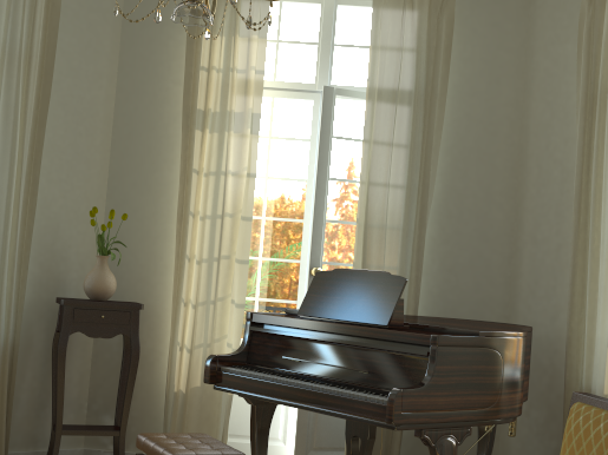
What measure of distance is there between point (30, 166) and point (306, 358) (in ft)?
8.01

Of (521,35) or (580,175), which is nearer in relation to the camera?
(580,175)

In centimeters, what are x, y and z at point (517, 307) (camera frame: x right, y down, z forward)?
(142, 53, 691)

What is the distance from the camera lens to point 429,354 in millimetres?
4825

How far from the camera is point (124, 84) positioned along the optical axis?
24.0 feet

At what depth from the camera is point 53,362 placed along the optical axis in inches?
273

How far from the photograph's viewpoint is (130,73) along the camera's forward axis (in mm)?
7323

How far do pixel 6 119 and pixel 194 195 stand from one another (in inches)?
50.2

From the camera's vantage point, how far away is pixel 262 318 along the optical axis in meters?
5.84

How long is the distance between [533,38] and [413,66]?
0.84m

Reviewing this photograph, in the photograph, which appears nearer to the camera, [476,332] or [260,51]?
[476,332]

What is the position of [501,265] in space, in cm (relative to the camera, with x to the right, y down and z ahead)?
(133, 26, 699)

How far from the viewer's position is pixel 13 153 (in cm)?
666

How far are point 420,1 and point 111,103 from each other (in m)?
2.23

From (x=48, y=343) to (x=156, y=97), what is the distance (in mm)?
1817

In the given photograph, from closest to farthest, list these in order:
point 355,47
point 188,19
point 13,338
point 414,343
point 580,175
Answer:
point 188,19 → point 414,343 → point 580,175 → point 13,338 → point 355,47

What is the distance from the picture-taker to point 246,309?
7.47 m

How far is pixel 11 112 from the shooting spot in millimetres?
6662

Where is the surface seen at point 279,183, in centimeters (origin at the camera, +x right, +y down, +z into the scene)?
(-17, -32, 750)

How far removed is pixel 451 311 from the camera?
23.0ft

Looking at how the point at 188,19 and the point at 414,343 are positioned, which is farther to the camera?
the point at 414,343

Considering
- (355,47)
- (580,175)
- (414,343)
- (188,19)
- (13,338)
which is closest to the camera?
(188,19)

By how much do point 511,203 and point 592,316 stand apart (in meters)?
1.07
